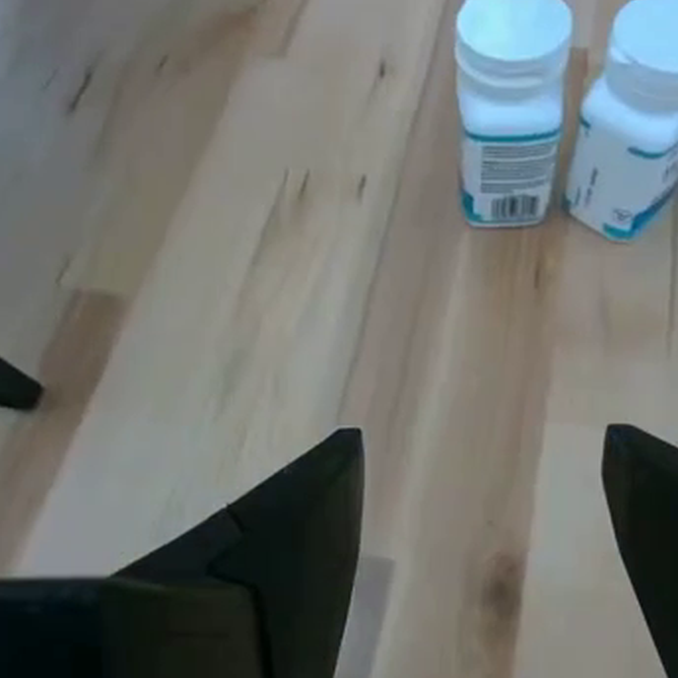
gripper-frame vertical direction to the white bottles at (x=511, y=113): Up.
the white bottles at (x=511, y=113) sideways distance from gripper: Right 2 cm.
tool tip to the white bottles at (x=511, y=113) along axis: 14 cm.
